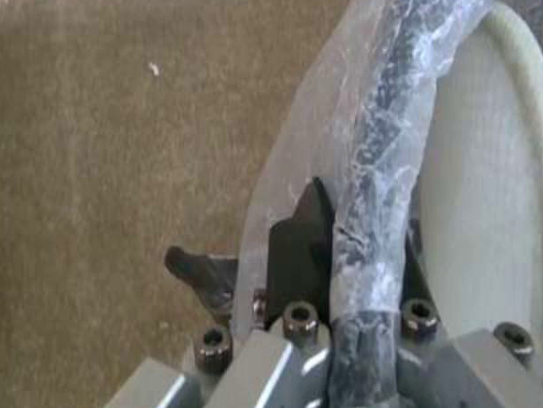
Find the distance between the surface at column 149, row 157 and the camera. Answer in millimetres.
I'd say 432 millimetres.
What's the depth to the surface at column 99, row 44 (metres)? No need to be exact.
Its depth is about 0.49 metres.
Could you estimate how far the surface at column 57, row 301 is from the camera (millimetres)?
368 millimetres, roughly.
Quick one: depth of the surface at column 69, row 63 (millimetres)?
Roughly 480 millimetres from the viewpoint.
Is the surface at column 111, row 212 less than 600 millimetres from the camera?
yes
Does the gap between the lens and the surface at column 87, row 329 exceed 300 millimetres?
yes
